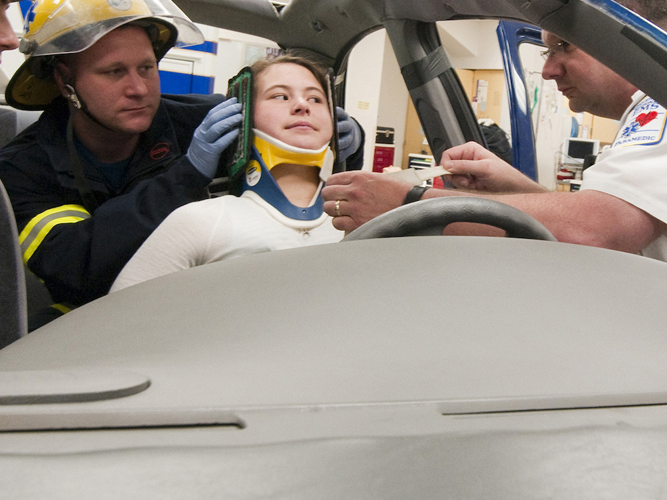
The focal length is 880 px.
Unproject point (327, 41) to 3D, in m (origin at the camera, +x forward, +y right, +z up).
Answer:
(2.35, -0.02, 0.57)

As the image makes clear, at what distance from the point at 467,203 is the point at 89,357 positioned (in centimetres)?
61

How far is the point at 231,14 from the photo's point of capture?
254 centimetres

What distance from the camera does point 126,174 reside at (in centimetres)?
229

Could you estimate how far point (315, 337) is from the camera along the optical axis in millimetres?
840

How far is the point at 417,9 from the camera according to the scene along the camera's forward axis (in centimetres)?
193

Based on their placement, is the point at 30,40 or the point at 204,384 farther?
the point at 30,40

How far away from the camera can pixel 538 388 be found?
0.76 metres

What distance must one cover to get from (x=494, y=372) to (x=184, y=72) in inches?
129

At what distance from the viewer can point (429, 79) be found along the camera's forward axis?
2144 millimetres

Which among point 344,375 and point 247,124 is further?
point 247,124

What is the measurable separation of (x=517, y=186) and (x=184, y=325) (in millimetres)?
1145

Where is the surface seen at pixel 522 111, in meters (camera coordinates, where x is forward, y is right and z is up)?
(2.37, 0.52, 0.38)

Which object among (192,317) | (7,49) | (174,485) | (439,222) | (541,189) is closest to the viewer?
(174,485)

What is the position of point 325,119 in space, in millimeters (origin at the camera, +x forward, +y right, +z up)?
(2055, -18, 309)

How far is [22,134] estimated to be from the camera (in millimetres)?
2247

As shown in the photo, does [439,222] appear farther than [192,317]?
Yes

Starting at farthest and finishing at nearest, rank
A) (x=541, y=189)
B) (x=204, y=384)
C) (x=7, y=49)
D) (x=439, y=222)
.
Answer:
1. (x=541, y=189)
2. (x=7, y=49)
3. (x=439, y=222)
4. (x=204, y=384)

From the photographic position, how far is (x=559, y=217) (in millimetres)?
1717

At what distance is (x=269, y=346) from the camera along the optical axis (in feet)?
2.70

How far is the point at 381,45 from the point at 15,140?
1244 cm

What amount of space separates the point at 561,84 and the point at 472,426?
66.4 inches

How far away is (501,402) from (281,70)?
1468 millimetres
